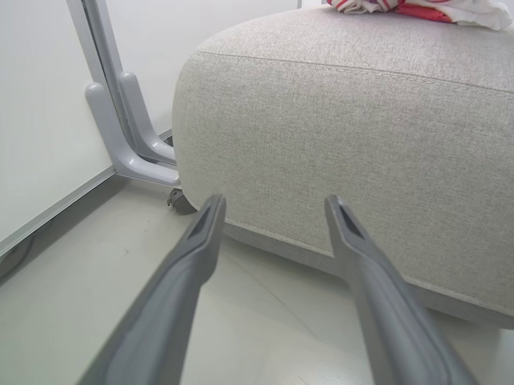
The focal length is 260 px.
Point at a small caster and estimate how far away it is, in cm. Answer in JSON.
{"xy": [177, 202], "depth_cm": 52.9}
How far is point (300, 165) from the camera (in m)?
0.270
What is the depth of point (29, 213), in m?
0.404
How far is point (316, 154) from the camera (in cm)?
25.8
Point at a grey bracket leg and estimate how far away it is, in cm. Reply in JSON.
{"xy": [131, 166], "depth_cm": 54.1}
